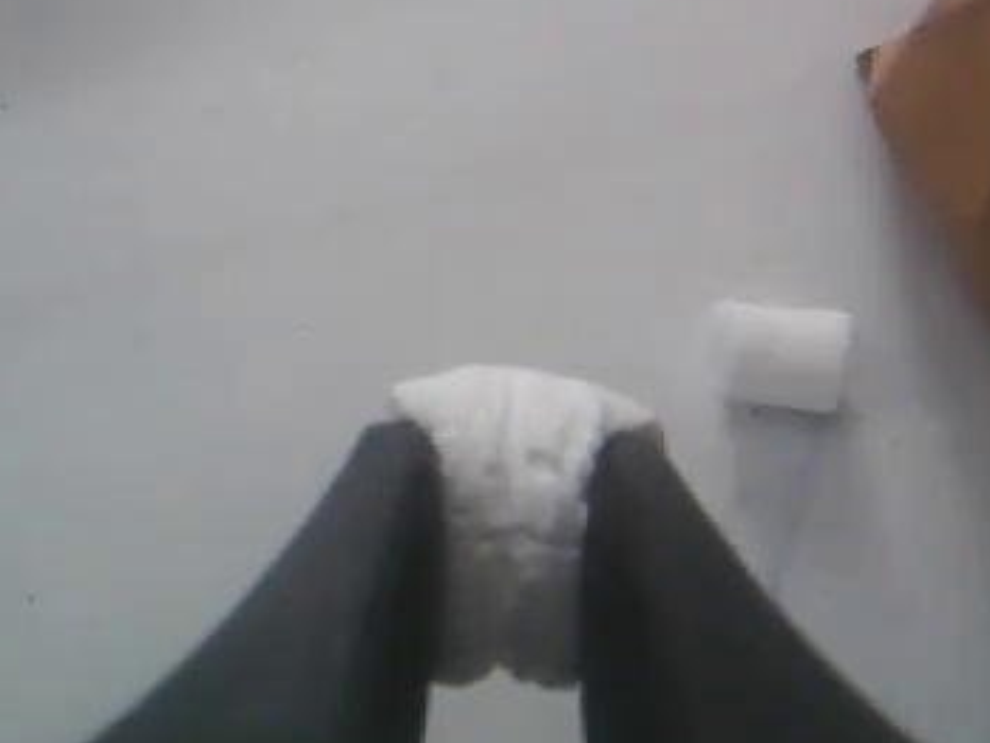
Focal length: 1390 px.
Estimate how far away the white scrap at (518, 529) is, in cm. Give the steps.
Real size ≈ 2.6 cm
Opposite edges: (514, 675), (523, 369)
Size in pixels = sqrt((523 - 514)^2 + (675 - 369)^2) = 306 px
Depth = focal length * real size / size in pixels = 1390 * 2.6 / 306 = 11.8 cm
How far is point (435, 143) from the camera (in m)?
0.321
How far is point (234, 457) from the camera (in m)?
0.299
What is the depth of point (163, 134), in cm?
31.6
